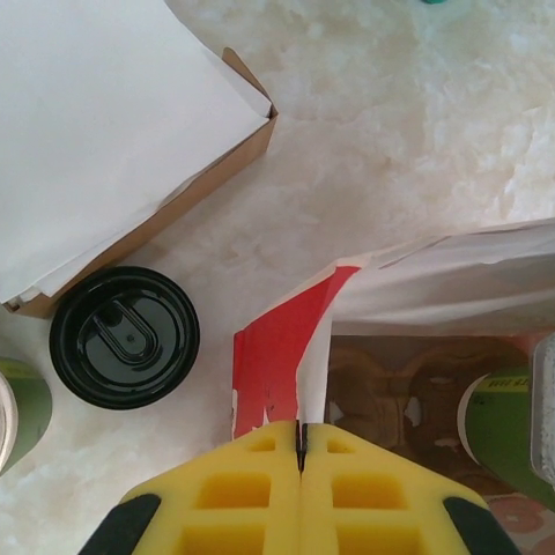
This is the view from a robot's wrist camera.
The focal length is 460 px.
Input: Suppose two grippers wait at opposite side edges of the image. Which one, left or right, has the shorter reach to the black lid?
Output: Left.
Input: Rotate the picture 90 degrees clockwise: which edge, bottom or top, is the black lid now closer to?
Output: Top.
